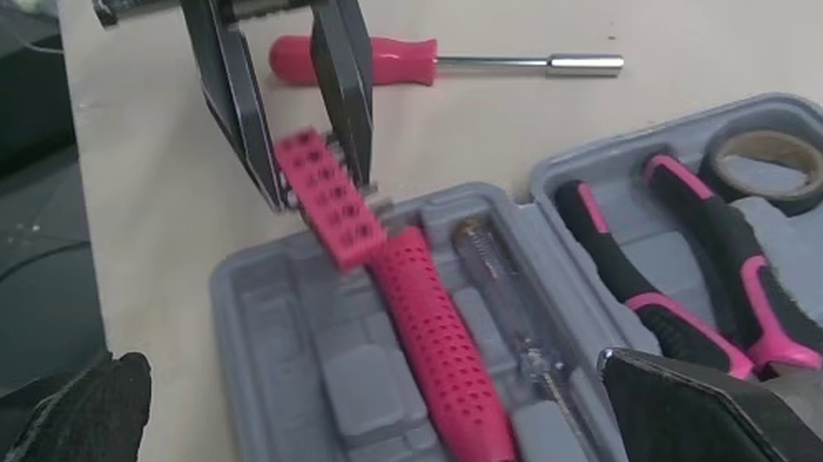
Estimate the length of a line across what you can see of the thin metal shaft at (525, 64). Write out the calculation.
Physical size ≈ 8.7 cm
Endpoints: (438, 64), (624, 64)
Size in the image = 624 - 438 = 186 px
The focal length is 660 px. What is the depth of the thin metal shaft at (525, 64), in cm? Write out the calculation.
Distance = focal length * physical size / size in the image = 660 * 8.7 / 186 = 30.9 cm
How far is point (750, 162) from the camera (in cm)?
24.9
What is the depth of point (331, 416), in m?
0.22
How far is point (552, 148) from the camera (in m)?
0.28
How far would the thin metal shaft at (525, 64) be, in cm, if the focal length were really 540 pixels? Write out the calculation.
Distance = focal length * physical size / size in the image = 540 * 8.7 / 186 = 25.3 cm
